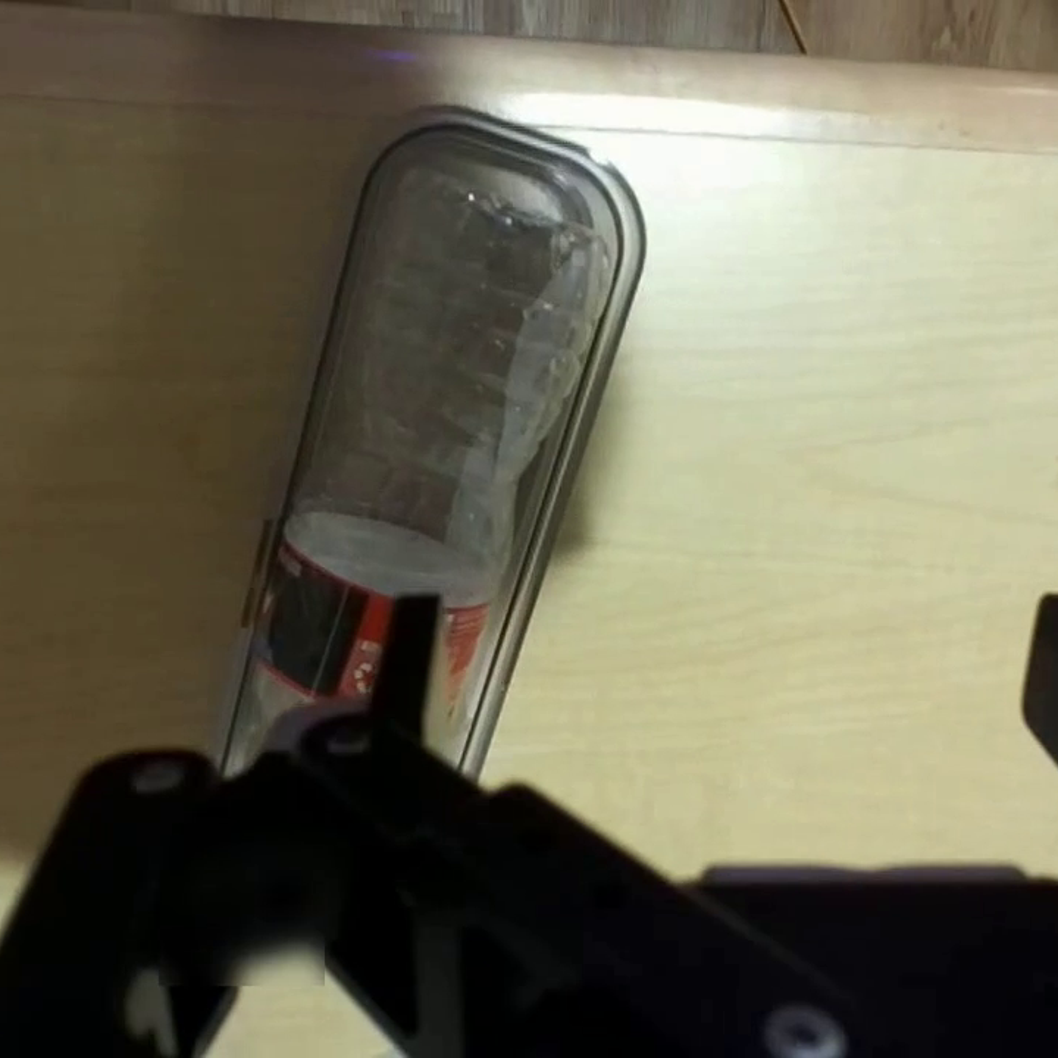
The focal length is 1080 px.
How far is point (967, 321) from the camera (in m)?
0.36
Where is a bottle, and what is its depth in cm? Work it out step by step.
Position in the image: (473, 299)
Endpoints: (303, 456), (514, 514)
Apparent size = √((514 - 303)² + (514 - 456)²) = 219 px
Physical size ≈ 6.0 cm
Depth = focal length × physical size / apparent size = 1080 × 6.0 / 219 = 29.6 cm
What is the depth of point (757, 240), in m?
0.34
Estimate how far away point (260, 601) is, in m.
0.31
